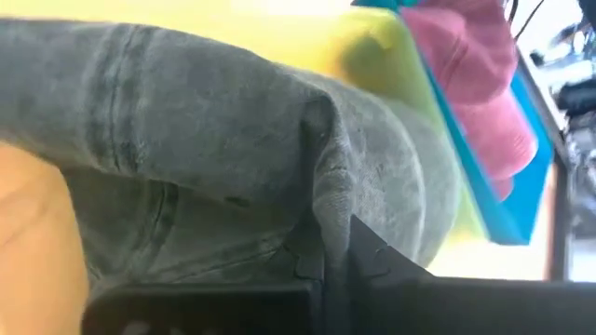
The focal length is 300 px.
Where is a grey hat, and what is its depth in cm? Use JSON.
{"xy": [186, 121], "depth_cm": 10.5}
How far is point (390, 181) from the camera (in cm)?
13.8
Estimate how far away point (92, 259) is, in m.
0.12
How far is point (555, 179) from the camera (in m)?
0.54
